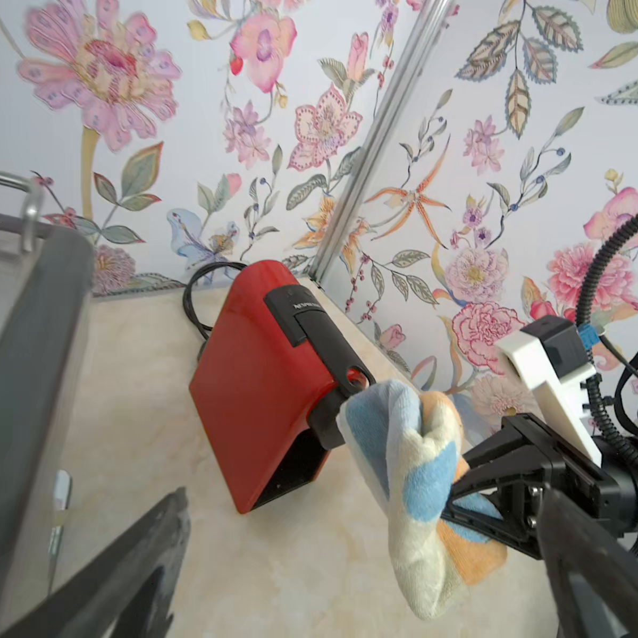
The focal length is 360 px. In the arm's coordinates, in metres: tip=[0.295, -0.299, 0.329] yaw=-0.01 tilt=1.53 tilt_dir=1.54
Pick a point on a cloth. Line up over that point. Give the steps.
Cloth: pixel (400, 428)
Where the gripper would land: below the image
Error right in the image ≈ 0.046 m
Error up in the image ≈ 0.089 m
Image right, in the arm's axes = (cos(yaw), sin(yaw)) = (cos(-0.01), sin(-0.01)) = (1.000, -0.010)
Image up, in the arm's axes = (-sin(yaw), cos(yaw)) = (0.010, 1.000)
Move = error right × image right + error up × image up = 0.046 × (1.000, -0.010) + 0.089 × (0.010, 1.000) = (0.047, 0.089) m
New position = tip + move = (0.295, -0.299) + (0.047, 0.089) = (0.342, -0.210) m
Distance to move = √(0.047² + 0.089²) = 0.101 m
Lined up already (within 0.02 m)? 0.101 ≥ 0.02, so no
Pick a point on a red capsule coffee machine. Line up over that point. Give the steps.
Red capsule coffee machine: pixel (280, 368)
Where the gripper would land: below the image
Error right in the image ≈ -0.019 m
Error up in the image ≈ 0.219 m
Image right, in the arm's axes = (cos(yaw), sin(yaw)) = (cos(-0.01), sin(-0.01)) = (1.000, -0.010)
Image up, in the arm's axes = (-sin(yaw), cos(yaw)) = (0.010, 1.000)
Move = error right × image right + error up × image up = -0.019 × (1.000, -0.010) + 0.219 × (0.010, 1.000) = (-0.017, 0.219) m
New position = tip + move = (0.295, -0.299) + (-0.017, 0.219) = (0.278, -0.080) m
Distance to move = √((-0.017)² + 0.219²) = 0.220 m
Lined up already (within 0.02 m)? 0.220 ≥ 0.02, so no
